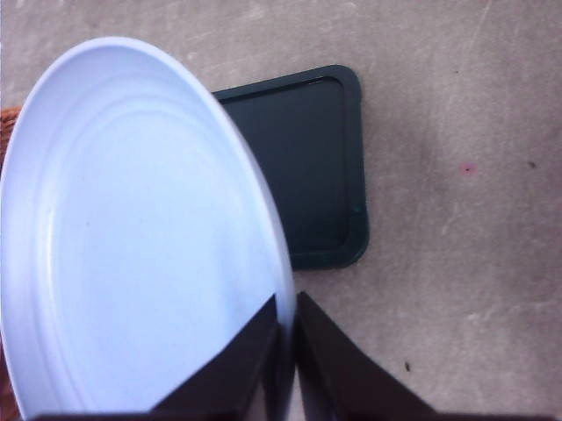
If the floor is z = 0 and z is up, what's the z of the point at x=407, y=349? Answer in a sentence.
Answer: Relative to the floor, the height of the point at x=407, y=349 is 0 millimetres.
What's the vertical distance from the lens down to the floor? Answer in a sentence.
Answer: The camera is 269 millimetres above the floor.
